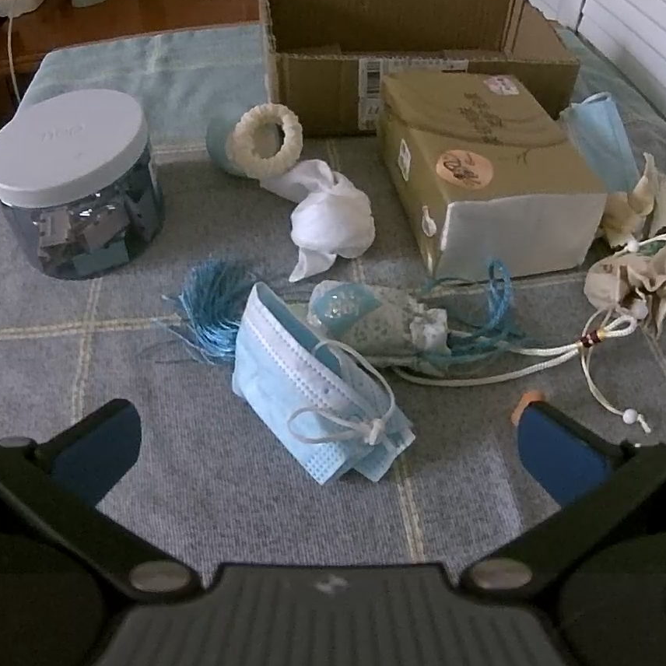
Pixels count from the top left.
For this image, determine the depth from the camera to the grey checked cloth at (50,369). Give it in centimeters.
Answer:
26.9 cm or so.
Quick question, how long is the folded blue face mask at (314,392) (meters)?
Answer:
0.089 m or so.
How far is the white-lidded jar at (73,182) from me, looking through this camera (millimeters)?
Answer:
It's 266 mm away.
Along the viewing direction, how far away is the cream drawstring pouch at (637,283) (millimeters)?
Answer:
It's 245 mm away.
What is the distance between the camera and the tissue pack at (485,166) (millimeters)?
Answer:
Maybe 284 mm.
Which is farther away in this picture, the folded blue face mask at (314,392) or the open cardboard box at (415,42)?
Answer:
The open cardboard box, by depth.
